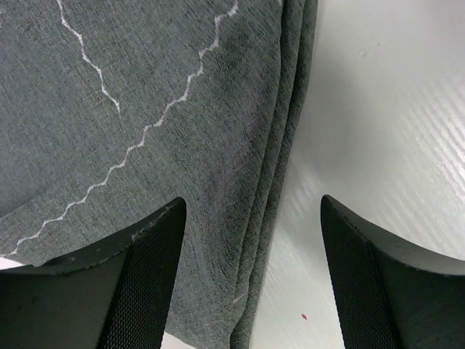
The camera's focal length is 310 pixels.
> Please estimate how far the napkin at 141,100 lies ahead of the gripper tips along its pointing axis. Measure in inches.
about 2.5 in
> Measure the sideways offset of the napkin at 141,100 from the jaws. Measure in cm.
left 6.4 cm
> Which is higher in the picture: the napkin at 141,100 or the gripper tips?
the napkin at 141,100
